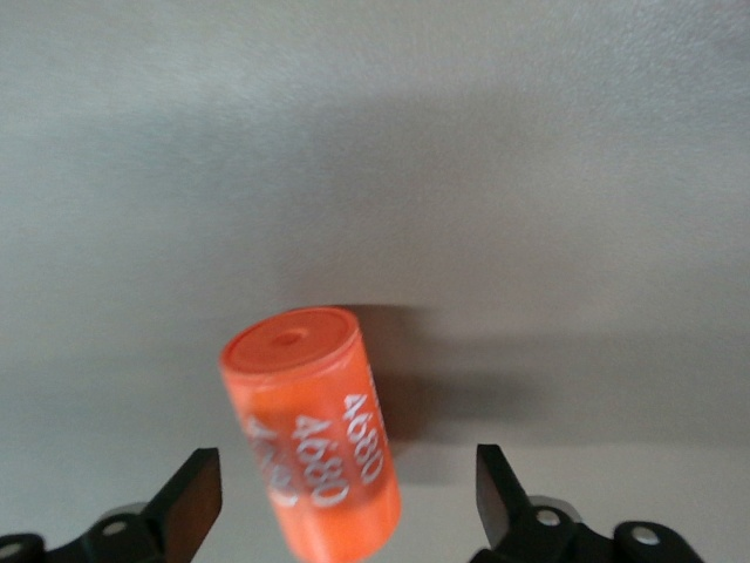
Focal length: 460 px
offset to the orange cylinder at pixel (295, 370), gripper frame (centimeters) ... left: 1 / up: 4 / back: 3
